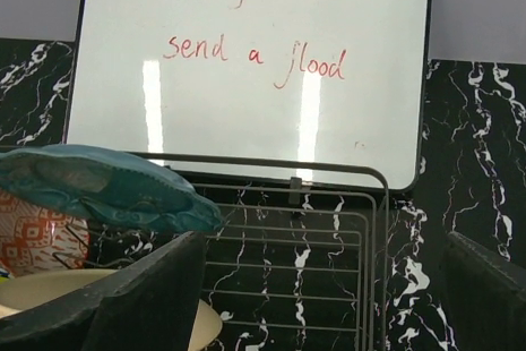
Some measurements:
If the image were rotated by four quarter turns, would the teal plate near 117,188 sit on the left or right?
left
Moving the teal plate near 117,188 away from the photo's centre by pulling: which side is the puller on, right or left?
left
